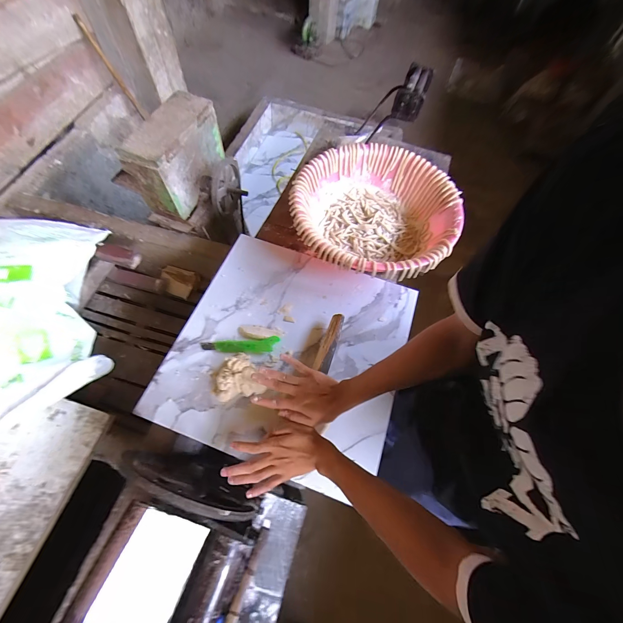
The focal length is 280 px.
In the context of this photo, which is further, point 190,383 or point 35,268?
point 35,268

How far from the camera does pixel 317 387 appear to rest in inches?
20.87

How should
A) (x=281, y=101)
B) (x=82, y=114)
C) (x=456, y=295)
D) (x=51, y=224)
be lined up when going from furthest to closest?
(x=281, y=101)
(x=82, y=114)
(x=51, y=224)
(x=456, y=295)

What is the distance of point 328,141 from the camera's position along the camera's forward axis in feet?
3.131

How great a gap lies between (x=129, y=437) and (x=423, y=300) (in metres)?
1.414

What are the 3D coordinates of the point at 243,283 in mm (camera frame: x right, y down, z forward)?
(-172, -72, 702)

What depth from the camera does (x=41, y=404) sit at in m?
0.743

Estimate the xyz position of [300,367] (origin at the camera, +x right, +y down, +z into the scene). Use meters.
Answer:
(-0.021, 0.110, 0.547)

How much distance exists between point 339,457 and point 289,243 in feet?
1.764

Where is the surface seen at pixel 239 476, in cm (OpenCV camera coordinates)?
(-12.0, 27.6, 46.5)

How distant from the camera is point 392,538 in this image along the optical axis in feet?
1.149

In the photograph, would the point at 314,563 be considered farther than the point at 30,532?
Yes

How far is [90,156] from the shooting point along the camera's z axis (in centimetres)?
136.2

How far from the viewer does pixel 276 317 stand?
2.175ft

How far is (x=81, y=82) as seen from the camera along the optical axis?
1318 millimetres

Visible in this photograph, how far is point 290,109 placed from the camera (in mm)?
2134

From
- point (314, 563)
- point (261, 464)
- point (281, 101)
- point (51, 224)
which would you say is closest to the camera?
point (261, 464)

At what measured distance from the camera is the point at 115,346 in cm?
100.5

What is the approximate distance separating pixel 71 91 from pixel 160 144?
974 mm

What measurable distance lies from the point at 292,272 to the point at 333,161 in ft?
1.127

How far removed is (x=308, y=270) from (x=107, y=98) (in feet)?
5.314

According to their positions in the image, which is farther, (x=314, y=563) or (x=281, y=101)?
(x=281, y=101)

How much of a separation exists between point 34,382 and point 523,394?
1.020 m
